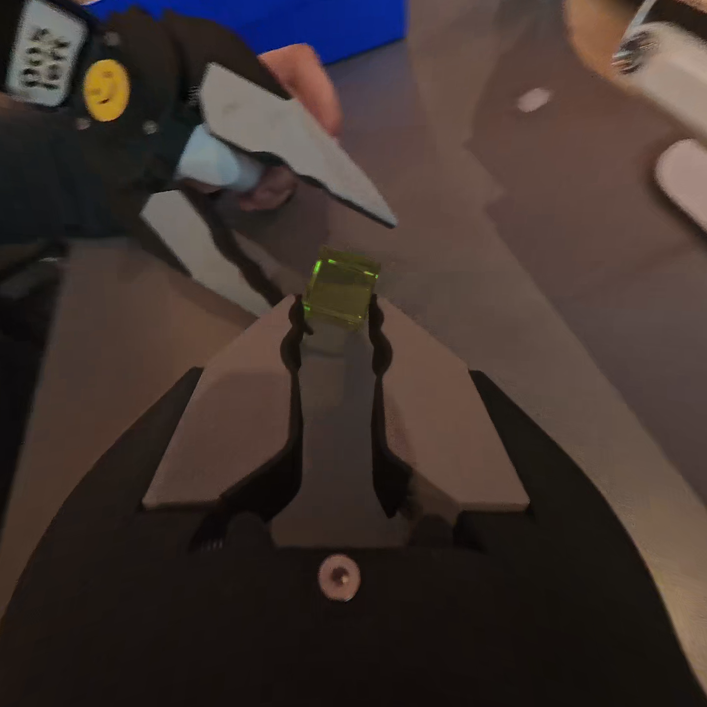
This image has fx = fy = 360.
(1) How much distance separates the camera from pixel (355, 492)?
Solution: About 18 cm from the camera.
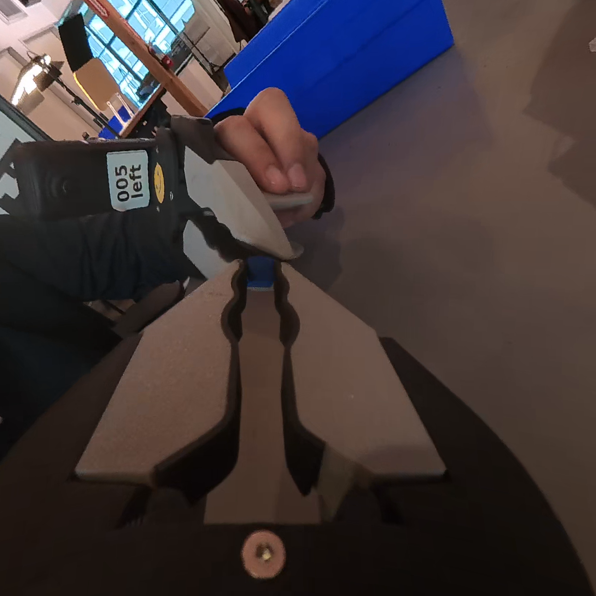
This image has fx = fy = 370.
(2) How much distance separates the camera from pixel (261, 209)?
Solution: About 16 cm from the camera.
